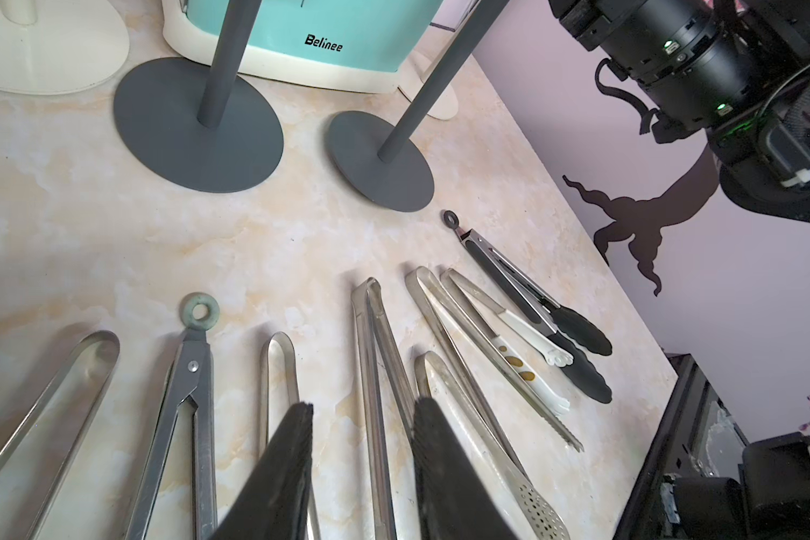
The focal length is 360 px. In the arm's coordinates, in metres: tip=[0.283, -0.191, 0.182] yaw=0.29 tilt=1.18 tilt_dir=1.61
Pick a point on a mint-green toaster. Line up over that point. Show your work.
Mint-green toaster: at (336, 39)
Where the gripper would land: (216, 468)
Error right in the image ≈ 0.024 m
Error up in the image ≈ 0.342 m
Image right, in the arm's axes = (cos(yaw), sin(yaw)) = (cos(0.29), sin(0.29)) = (0.958, 0.286)
Image up, in the arm's axes = (-sin(yaw), cos(yaw)) = (-0.286, 0.958)
Move = error right · image right + error up · image up = 0.024 · (0.958, 0.286) + 0.342 · (-0.286, 0.958) = (-0.075, 0.335) m
Target = tip + move = (0.283, -0.191) + (-0.075, 0.335) = (0.208, 0.144) m
Length of the move = √((-0.075)² + 0.335²) = 0.343 m
Lined up before moving (within 0.02 m)? 0.343 ≥ 0.02, so no
